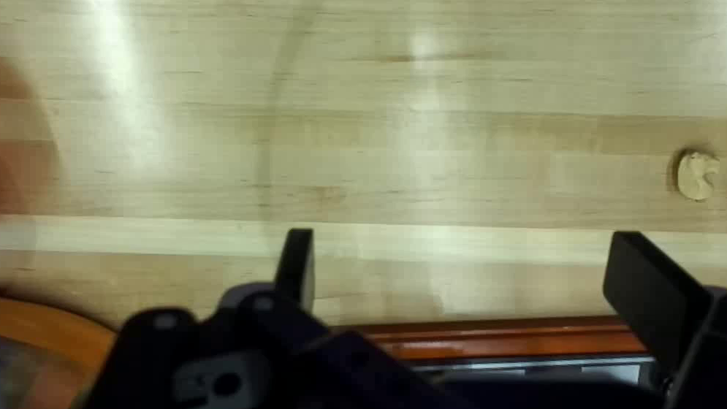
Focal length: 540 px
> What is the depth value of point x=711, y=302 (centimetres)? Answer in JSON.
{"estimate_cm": 12.1}
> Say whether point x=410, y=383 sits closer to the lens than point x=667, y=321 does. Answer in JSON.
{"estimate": true}
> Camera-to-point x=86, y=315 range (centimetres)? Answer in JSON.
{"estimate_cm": 39.6}
